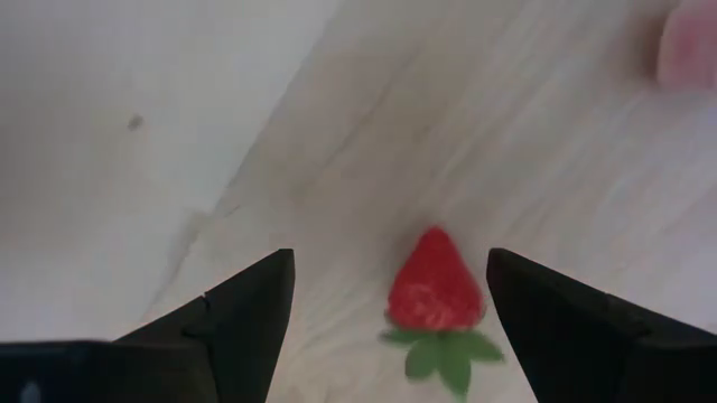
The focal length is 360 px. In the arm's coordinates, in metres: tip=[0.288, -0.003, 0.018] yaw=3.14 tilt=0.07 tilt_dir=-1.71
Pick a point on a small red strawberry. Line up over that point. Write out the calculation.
Small red strawberry: pixel (436, 293)
Where the gripper would land: (388, 237)
Gap right in the picture ≈ 0.016 m
Gap up in the picture ≈ -0.016 m
Picture right, in the arm's axes = (cos(yaw), sin(yaw)) = (cos(3.14), sin(3.14)) = (-1.000, 0.002)
Picture up, in the arm's axes = (-sin(yaw), cos(yaw)) = (-0.002, -1.000)
Move = gap right × picture right + gap up × picture up = 0.016 × (-1.000, 0.002) + (-0.016) × (-0.002, -1.000) = (-0.016, 0.016) m
Target = tip + move = (0.288, -0.003) + (-0.016, 0.016) = (0.272, 0.013) m
Length of the move = √((-0.016)² + 0.016²) = 0.023 m
Lined up to begin with (within 0.02 m)? 0.023 ≥ 0.02, so no
